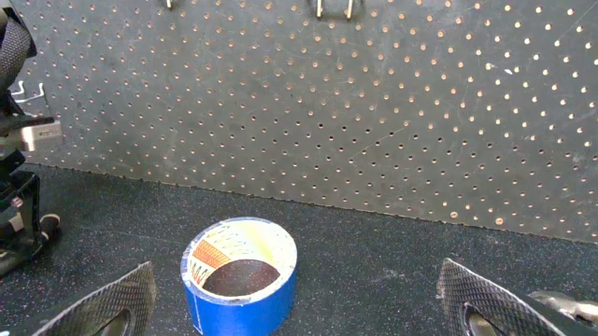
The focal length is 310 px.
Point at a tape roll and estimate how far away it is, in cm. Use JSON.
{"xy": [239, 256], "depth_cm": 29.0}
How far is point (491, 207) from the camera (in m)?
0.348
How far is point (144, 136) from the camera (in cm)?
38.8
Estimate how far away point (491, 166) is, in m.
0.327
